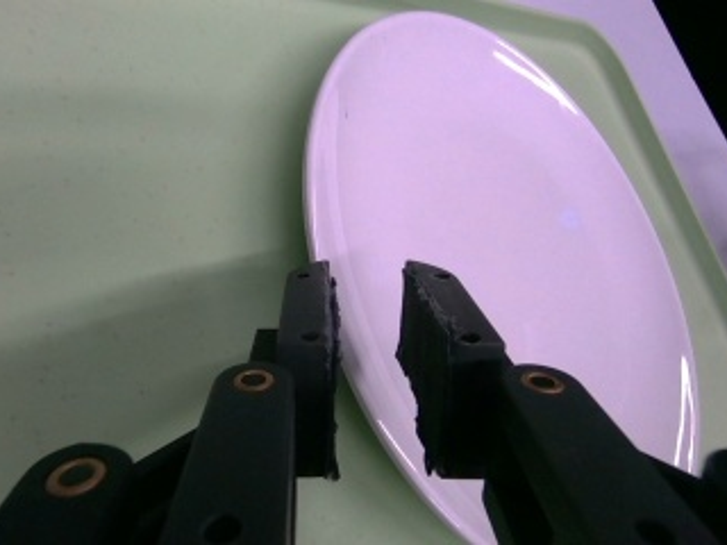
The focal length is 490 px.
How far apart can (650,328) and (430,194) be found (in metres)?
0.127

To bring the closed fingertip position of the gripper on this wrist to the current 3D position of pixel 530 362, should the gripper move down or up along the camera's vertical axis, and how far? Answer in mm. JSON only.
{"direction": "down", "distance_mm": 25}

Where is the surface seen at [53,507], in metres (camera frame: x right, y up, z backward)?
(-0.032, -0.024, -0.048)

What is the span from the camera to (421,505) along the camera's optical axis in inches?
5.75

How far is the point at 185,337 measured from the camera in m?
0.116

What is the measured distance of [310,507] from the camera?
124 millimetres

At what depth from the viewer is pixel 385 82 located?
173 millimetres

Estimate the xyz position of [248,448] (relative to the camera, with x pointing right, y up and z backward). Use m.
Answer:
(-0.013, -0.020, -0.055)

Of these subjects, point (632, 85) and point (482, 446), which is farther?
point (632, 85)

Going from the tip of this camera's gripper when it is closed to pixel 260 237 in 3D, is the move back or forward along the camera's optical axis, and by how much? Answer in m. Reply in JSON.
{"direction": "forward", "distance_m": 0.023}

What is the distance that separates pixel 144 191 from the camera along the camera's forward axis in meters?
0.120

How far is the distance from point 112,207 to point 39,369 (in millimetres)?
40

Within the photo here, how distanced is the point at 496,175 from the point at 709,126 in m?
0.362

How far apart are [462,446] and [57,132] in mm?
111

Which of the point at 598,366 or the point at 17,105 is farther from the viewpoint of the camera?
the point at 598,366

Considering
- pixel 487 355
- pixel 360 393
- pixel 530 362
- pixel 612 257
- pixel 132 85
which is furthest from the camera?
pixel 612 257

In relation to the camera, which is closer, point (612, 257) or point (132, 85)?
point (132, 85)

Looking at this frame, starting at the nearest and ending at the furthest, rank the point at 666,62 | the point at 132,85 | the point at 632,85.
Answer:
the point at 132,85
the point at 632,85
the point at 666,62

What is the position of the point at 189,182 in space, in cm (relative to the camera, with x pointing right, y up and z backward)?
(-4.6, 2.4, -12.8)

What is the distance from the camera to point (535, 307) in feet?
0.647

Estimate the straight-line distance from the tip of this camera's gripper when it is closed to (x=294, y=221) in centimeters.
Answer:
4.5

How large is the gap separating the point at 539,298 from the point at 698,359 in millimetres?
142

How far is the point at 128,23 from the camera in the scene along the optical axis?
5.11 inches

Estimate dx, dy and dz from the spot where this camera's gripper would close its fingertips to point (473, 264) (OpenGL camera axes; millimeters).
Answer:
(39, 10, -69)

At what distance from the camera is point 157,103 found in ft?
0.422

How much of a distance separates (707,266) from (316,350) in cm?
32.5

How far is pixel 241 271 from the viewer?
5.15 inches
